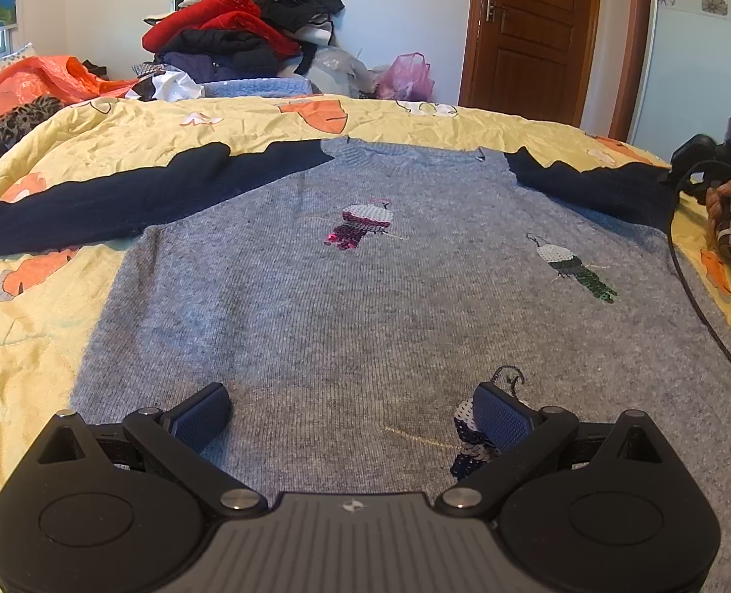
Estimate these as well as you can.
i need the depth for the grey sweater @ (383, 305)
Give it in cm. roughly 18.7 cm
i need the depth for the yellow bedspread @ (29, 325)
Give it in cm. roughly 15.1 cm
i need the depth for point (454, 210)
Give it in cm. roughly 27.6 cm
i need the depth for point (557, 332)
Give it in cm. roughly 18.0 cm
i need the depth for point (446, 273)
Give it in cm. roughly 21.4 cm
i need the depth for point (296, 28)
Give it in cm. roughly 133.8 cm
